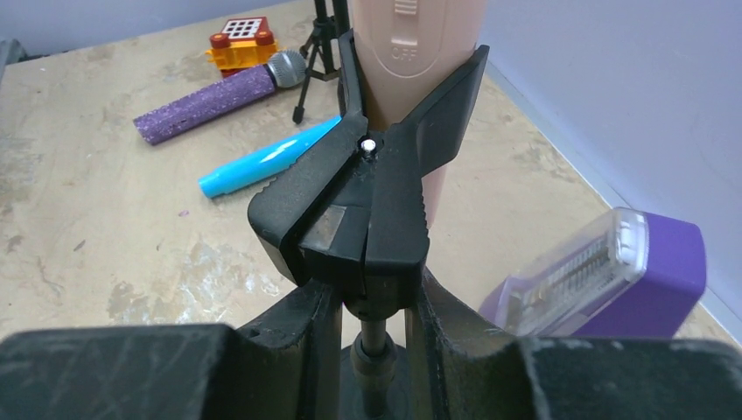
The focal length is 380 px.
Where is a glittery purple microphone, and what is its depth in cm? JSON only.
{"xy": [254, 83], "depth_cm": 51.5}
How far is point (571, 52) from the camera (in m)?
0.443
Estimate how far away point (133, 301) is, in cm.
37.5
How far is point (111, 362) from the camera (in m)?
0.031
